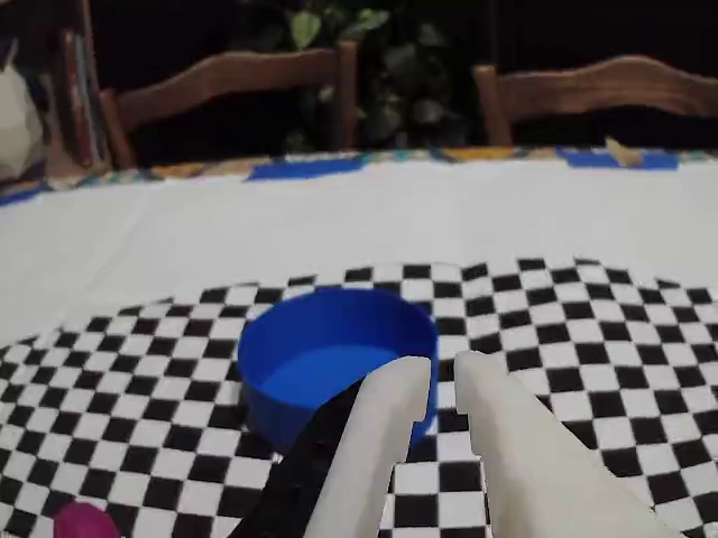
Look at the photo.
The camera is 222 millimeters above the work surface.
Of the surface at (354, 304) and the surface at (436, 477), the surface at (436, 477) is lower.
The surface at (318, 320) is 17 millimeters above the work surface.
